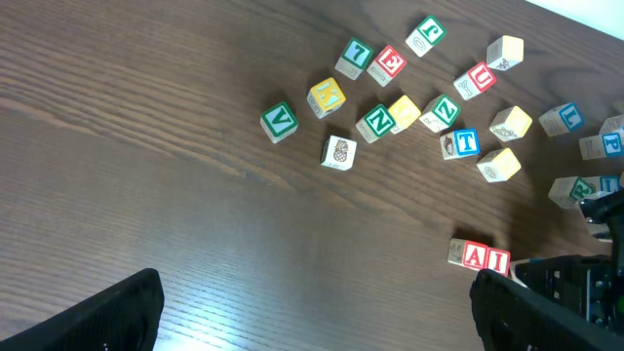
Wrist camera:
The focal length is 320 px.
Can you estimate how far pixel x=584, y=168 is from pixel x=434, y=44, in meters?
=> I'd say 0.279 meters.
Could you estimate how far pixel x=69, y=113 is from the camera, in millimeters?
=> Approximately 329 millimeters.
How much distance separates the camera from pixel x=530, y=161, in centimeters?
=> Somewhere near 42.1 centimeters.
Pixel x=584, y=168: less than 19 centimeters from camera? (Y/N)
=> N.
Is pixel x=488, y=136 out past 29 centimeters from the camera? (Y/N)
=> Y.
